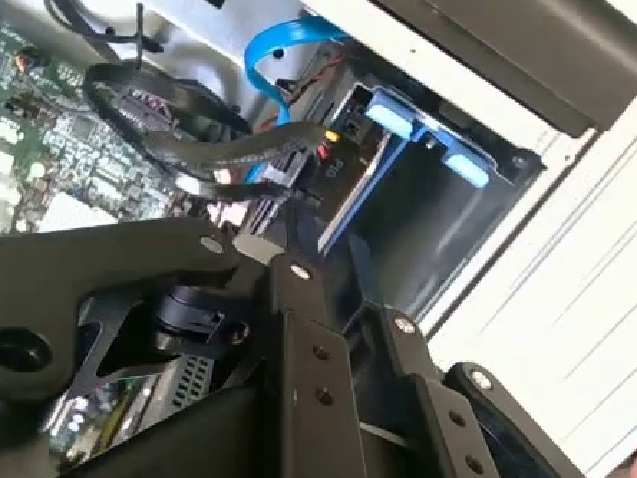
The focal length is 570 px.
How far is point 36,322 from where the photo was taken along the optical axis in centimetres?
7.2

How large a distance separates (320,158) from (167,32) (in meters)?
0.172

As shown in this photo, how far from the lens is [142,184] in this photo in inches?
13.60

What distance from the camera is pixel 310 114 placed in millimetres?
230

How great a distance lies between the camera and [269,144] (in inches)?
7.11

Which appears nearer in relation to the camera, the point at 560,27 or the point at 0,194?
the point at 560,27

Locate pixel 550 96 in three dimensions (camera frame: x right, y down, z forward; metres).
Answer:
(0.071, -0.044, 0.179)

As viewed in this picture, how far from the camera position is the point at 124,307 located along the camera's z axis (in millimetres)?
92

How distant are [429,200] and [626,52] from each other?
11.4cm

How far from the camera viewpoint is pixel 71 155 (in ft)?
1.114

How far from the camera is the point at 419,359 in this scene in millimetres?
116

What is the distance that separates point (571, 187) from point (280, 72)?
216mm

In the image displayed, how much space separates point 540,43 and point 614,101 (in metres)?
0.030

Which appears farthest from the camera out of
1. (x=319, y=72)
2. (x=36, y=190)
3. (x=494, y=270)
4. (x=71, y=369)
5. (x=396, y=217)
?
(x=494, y=270)

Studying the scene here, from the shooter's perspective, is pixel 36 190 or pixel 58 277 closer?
pixel 58 277

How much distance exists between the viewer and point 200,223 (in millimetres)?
116

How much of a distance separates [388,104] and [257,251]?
9.0cm

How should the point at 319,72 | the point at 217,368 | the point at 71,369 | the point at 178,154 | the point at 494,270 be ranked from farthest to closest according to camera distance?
1. the point at 494,270
2. the point at 319,72
3. the point at 178,154
4. the point at 217,368
5. the point at 71,369

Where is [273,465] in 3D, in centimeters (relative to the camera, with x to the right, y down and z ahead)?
(-0.6, 2.9, 7.0)

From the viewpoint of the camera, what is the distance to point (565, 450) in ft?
1.468

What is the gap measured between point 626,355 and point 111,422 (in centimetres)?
37.5

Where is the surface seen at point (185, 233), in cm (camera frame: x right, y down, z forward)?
(-2.6, -0.1, 11.0)

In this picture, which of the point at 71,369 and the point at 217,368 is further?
the point at 217,368
